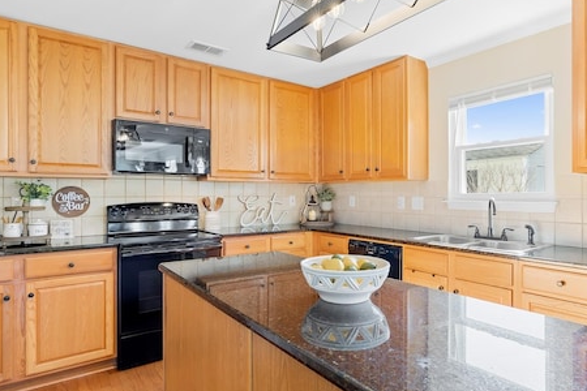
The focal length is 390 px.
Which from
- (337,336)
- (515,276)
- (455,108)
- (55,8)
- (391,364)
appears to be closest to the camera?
(391,364)

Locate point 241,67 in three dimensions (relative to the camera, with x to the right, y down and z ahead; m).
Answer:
(-0.44, -1.13, 3.47)

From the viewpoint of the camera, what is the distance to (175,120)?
326 centimetres

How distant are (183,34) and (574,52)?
2480 millimetres

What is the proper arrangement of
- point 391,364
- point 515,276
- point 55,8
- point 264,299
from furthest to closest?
1. point 55,8
2. point 515,276
3. point 264,299
4. point 391,364

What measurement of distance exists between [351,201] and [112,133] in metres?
2.28

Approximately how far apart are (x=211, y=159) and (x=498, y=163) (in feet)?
7.65

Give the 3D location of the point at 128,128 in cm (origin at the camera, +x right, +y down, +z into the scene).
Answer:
(-121, -50, 302)

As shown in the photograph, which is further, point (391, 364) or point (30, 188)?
point (30, 188)

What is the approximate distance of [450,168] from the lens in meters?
3.07

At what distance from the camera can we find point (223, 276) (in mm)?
1494

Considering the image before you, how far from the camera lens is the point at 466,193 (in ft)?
9.80

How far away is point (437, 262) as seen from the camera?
8.20 feet

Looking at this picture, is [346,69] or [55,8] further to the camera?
[346,69]

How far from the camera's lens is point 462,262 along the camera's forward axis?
234 centimetres

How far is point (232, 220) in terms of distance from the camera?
3.83 m

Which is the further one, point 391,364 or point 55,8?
point 55,8

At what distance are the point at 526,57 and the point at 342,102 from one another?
5.40 ft

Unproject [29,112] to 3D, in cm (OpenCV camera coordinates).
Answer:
(-172, -54, 274)

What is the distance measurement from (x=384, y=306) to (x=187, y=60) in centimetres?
286

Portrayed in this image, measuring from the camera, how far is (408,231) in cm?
334

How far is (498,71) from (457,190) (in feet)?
3.12

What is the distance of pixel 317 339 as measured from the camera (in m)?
0.86
